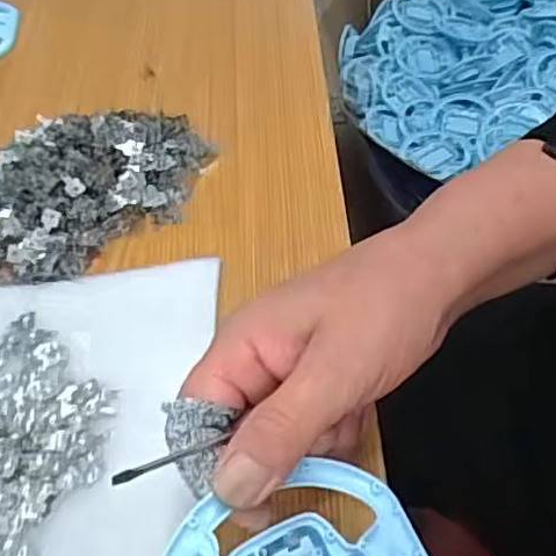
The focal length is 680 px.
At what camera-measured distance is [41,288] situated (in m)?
0.406

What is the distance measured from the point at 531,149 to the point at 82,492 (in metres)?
0.262

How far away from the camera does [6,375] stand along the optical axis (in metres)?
0.372

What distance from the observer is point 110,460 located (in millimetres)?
334

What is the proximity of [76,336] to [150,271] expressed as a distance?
0.176 ft

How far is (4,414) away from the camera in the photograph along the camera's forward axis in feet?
1.173

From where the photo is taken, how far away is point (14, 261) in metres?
0.419

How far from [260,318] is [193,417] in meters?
0.043

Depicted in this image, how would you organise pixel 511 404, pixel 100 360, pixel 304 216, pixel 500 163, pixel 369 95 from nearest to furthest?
pixel 500 163 < pixel 100 360 < pixel 304 216 < pixel 511 404 < pixel 369 95

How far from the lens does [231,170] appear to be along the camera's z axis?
1.500 ft

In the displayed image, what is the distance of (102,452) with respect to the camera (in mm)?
337

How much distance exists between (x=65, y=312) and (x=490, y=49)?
99.6 cm

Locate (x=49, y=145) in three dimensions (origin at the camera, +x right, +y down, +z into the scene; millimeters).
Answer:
(-144, -85, 443)

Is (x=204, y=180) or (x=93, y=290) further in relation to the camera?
(x=204, y=180)

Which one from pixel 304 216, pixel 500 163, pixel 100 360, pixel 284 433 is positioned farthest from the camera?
pixel 304 216

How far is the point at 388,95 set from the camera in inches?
45.20

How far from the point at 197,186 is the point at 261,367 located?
0.726 feet

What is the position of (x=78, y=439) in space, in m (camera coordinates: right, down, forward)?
(-0.095, 0.076, 0.342)

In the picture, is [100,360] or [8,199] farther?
[8,199]

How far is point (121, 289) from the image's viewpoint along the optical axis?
0.396 m

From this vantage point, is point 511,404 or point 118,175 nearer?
point 118,175

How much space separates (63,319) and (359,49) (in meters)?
1.014

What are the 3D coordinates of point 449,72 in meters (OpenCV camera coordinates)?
(0.298, -0.358, 1.145)
